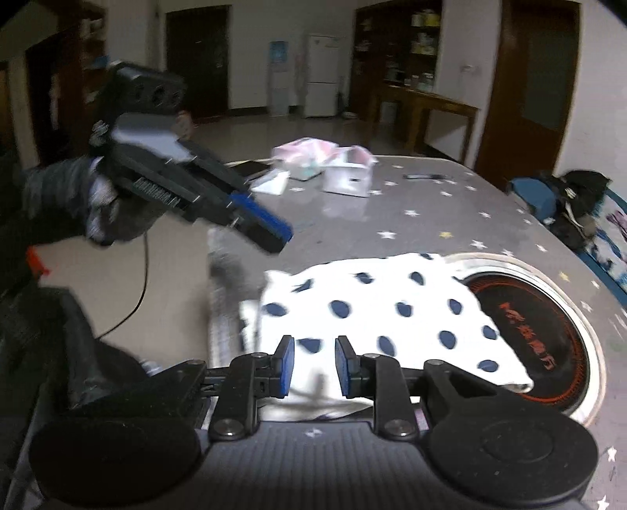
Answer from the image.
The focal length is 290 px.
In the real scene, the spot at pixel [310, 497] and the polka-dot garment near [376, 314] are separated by 216 mm, point to point.
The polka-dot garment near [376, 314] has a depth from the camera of 248 mm.
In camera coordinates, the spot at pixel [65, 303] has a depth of 219 mm.
